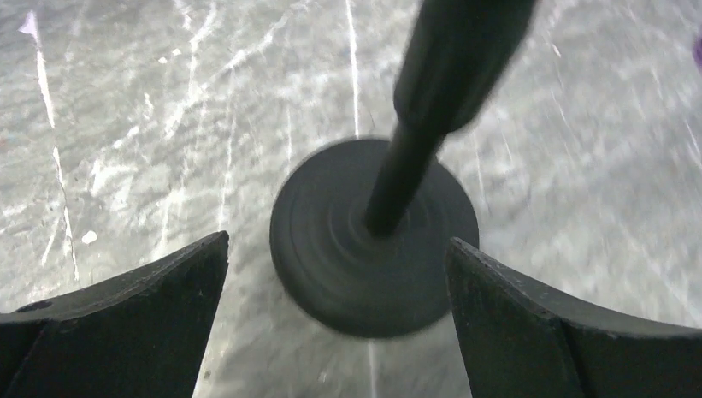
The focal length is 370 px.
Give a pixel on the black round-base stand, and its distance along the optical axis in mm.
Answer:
[374,235], 187 mm

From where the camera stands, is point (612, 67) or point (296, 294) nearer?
point (296, 294)

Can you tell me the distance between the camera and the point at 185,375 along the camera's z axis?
4.40 inches

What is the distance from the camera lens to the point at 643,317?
195 millimetres

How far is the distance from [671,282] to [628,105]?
0.415ft

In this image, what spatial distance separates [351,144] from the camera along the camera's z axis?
0.22m

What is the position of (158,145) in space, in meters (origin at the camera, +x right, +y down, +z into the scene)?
(-0.111, -0.031, 0.212)

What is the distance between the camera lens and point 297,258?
18.1 centimetres

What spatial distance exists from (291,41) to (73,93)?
5.48 inches

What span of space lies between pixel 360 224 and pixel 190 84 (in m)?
0.14

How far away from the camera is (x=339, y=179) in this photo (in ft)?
0.67

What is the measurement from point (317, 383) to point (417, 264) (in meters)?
0.07

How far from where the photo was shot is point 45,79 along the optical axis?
0.733ft

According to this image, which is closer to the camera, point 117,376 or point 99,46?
point 117,376

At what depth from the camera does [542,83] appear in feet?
0.85

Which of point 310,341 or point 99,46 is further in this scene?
point 99,46

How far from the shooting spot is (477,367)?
110 millimetres

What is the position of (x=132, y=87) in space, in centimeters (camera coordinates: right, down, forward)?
(-13.6, -6.9, 22.7)
